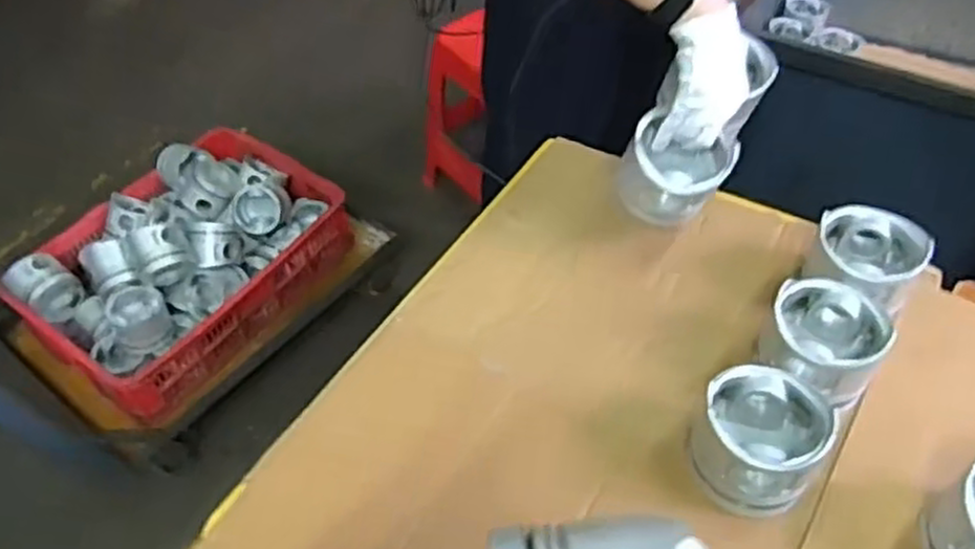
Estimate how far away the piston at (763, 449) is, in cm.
68.2
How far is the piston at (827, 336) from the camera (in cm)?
73.7
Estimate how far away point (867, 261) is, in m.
0.76
